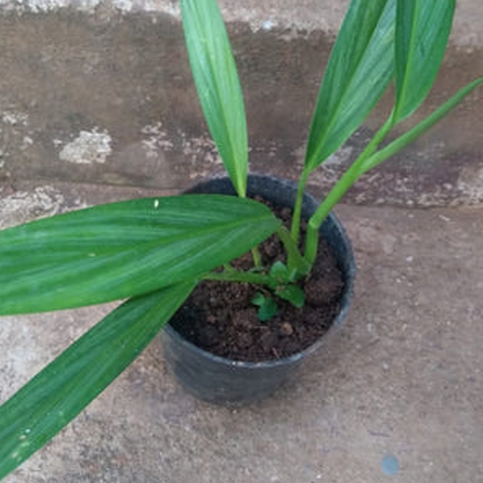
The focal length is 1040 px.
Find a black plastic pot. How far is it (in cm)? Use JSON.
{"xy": [255, 374], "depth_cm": 67.7}
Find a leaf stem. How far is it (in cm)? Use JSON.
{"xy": [343, 190], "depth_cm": 61.3}
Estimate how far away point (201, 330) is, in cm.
68.5
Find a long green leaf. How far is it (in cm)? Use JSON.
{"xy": [209, 56], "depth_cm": 63.4}
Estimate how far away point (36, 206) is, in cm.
85.1
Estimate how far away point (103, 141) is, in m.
0.830
